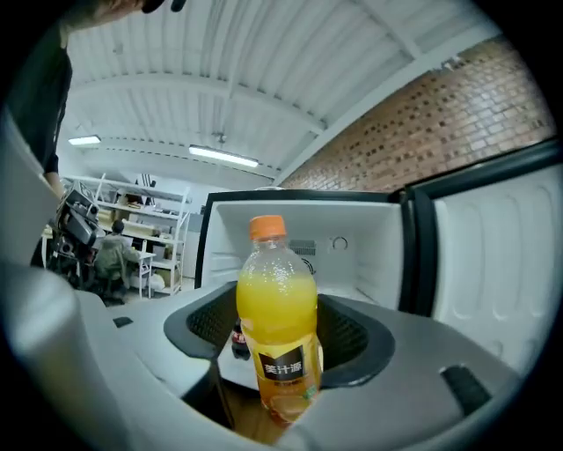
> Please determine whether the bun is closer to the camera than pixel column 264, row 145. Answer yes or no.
I can't see the bun here.
> Find an orange juice bottle and give the pixel.
column 276, row 304
